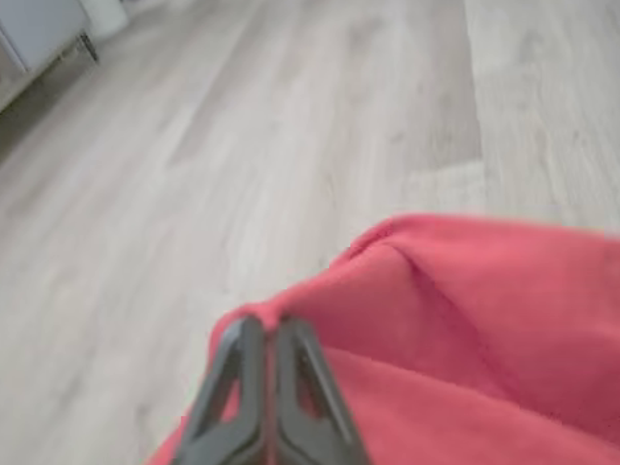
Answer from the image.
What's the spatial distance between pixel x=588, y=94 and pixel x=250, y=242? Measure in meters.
0.6 meters.

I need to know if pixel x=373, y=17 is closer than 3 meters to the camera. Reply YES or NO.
YES.

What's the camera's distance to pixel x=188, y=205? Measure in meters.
1.4 meters.

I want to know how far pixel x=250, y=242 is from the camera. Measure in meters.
1.1 meters.

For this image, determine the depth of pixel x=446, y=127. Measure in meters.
1.2 meters.

